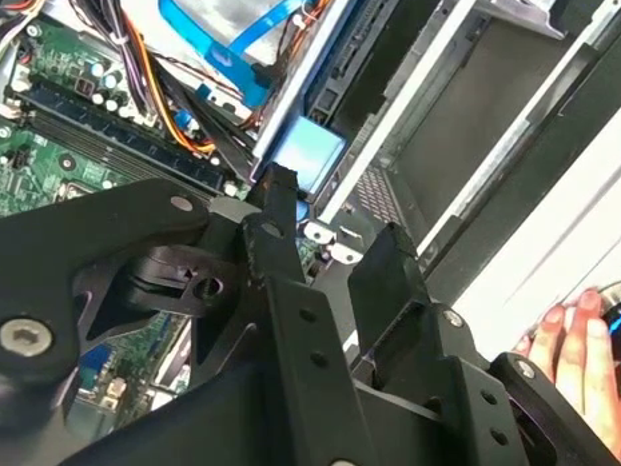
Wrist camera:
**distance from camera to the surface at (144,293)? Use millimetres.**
105 millimetres

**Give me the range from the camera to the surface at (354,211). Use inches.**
10.4 inches

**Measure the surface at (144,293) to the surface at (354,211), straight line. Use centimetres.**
17.1 centimetres

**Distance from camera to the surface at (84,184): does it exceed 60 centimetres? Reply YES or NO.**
NO

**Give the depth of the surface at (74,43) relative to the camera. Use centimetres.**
32.6 centimetres

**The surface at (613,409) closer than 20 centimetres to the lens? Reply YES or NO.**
NO

